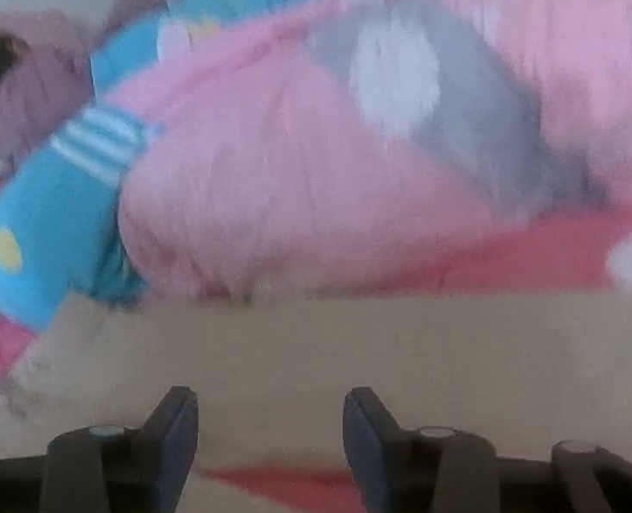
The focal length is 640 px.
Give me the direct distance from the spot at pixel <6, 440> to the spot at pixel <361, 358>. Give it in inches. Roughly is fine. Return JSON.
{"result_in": 13}
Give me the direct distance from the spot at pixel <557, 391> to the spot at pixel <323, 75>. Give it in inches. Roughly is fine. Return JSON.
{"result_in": 15}
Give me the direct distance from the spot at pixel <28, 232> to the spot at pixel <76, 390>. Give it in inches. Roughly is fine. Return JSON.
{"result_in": 9}
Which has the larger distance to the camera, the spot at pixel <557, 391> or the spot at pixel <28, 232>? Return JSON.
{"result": "spot at pixel <28, 232>"}
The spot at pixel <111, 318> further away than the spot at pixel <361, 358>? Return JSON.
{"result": true}
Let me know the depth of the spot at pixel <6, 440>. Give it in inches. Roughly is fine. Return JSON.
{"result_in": 20}
